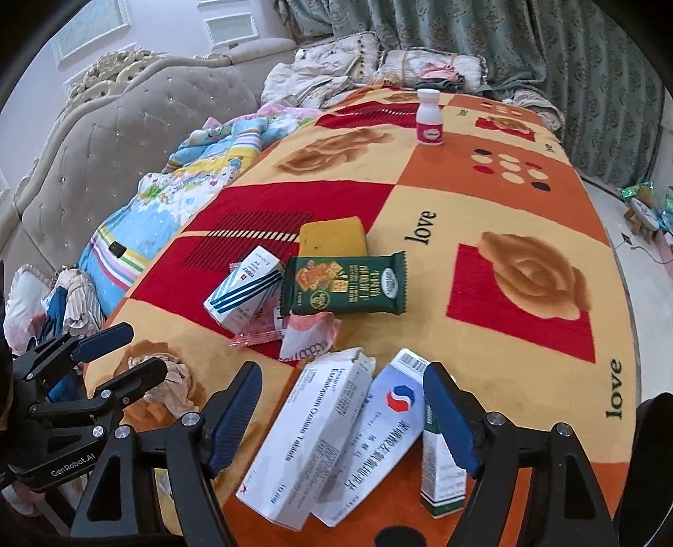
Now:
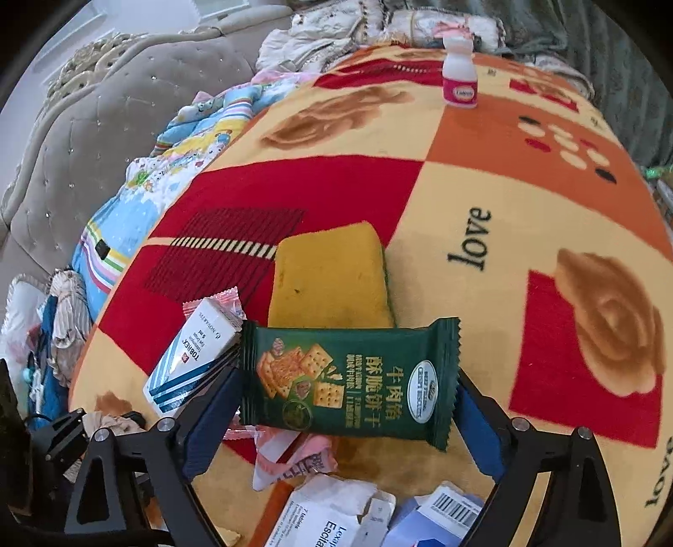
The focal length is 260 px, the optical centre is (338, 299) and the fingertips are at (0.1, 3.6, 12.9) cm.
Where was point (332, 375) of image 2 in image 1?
[341, 275]
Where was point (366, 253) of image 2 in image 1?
[357, 229]
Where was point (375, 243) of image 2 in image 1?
[361, 227]
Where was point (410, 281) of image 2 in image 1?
[381, 250]
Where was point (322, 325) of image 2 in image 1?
[335, 255]
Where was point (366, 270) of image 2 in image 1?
[357, 236]
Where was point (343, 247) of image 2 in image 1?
[343, 226]
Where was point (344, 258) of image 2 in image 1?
[344, 232]
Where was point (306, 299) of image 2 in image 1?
[321, 251]
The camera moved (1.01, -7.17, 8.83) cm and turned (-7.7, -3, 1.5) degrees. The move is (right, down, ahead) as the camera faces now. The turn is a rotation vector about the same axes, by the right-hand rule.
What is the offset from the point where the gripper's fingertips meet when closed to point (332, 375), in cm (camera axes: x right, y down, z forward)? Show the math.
Same point in image 1: (341, 275)
Lens distortion: small
With the camera's turn undone = (341, 275) rotated by (7.7, 3, -1.5) degrees = (354, 239)
Disparity in y = 239 − 375 = -136 px
Pixels from centre = 239 − 299 = -60 px
Depth = (focal length × move down − pixels from centre × move ahead) / disparity = (260 × (-7.17) − (-60) × 8.83) / (-136) = (-1864.2 − (-529.8)) / (-136) = -1334.4 / (-136) = 9.8 cm
Right of the camera = (x − centre x) × depth / focal length = (332 − 338) × 9.8 / 260 = -0.2 cm
Down from the camera = (y − centre y) × depth / focal length = (375 − 299) × 9.8 / 260 = 2.9 cm
From the fingertips = (right, down, depth) − fingertips = (-0.2, 2.9, 9.8) − (0.1, 3.6, 12.9) = (-0.3, -0.7, -3.1) cm
Between the fingers? maybe
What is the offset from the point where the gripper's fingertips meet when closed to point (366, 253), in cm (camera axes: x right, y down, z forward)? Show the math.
Same point in image 1: (357, 229)
Lens distortion: small
With the camera's turn undone = (357, 229) rotated by (7.7, 3, -1.5) degrees = (370, 189)
Disparity in y = 189 − 253 = -64 px
Pixels from centre = 189 − 299 = -110 px
Depth = (focal length × move down − pixels from centre × move ahead) / disparity = (260 × (-7.17) − (-110) × 8.83) / (-64) = (-1864.2 − (-971.3)) / (-64) = -892.9 / (-64) = 14.0 cm
Right of the camera = (x − centre x) × depth / focal length = (366 − 338) × 14.0 / 260 = 1.5 cm
Down from the camera = (y − centre y) × depth / focal length = (253 − 299) × 14.0 / 260 = -2.5 cm
From the fingertips = (right, down, depth) − fingertips = (1.5, -2.5, 14.0) − (0.1, 3.6, 12.9) = (1.4, -6.1, 1.1) cm
Between the fingers? no
